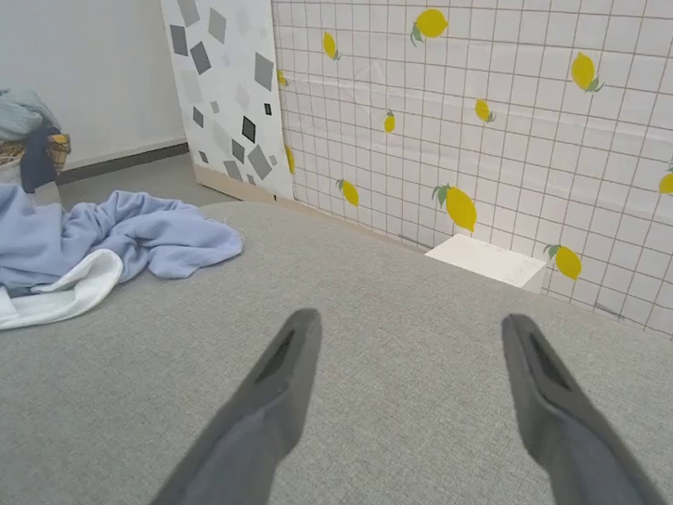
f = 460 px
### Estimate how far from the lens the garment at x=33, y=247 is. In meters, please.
0.410 meters or so.

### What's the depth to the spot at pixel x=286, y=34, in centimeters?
Somewhere near 119.4 centimeters.

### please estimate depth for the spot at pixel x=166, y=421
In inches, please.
I'd say 11.7 inches.

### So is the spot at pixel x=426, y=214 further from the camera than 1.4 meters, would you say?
No

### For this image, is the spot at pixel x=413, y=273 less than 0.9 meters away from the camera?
Yes

